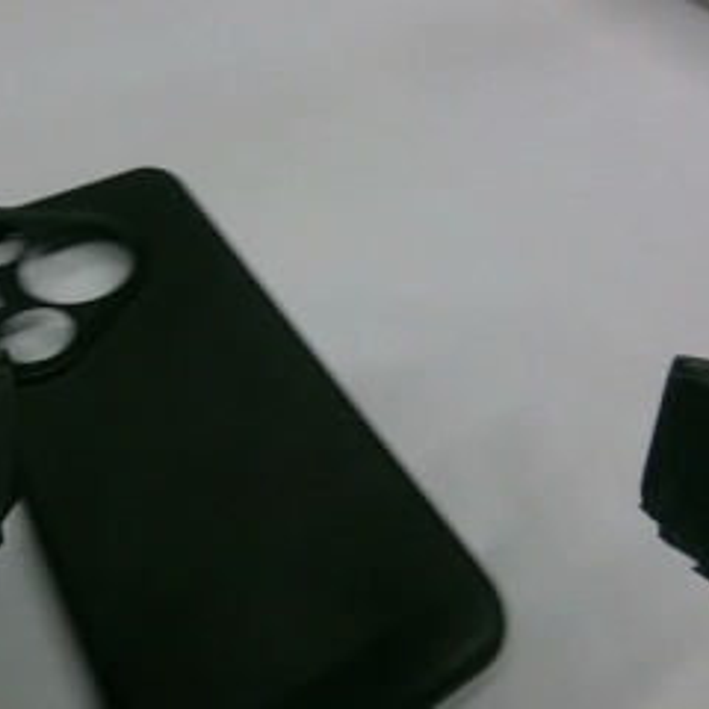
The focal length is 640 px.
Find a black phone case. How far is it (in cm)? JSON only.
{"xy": [273, 583], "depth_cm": 12.9}
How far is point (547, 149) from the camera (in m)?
0.23
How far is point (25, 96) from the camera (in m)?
0.23
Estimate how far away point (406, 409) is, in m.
0.16
